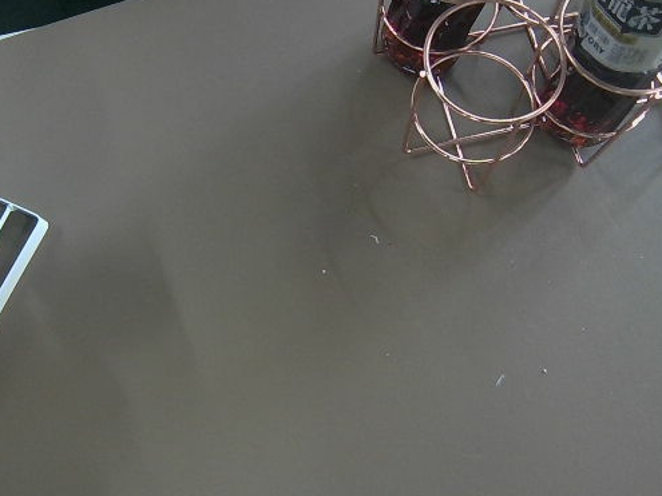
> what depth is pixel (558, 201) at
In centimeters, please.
47.7 centimeters
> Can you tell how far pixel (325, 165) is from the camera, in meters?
0.483 meters
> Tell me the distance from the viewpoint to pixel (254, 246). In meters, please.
0.464 meters
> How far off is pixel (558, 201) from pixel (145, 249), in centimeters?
31.4 centimeters
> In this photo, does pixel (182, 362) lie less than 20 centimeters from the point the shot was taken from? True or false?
false
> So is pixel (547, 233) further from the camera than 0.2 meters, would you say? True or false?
true
